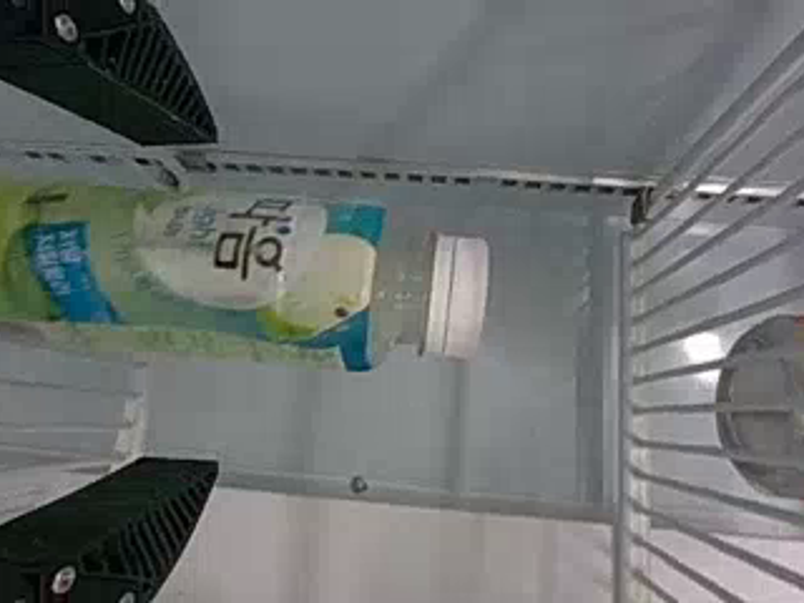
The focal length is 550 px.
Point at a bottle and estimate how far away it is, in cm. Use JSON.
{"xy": [290, 280], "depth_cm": 15.5}
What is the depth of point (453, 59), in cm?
22.3
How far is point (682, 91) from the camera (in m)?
0.23
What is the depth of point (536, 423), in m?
0.33
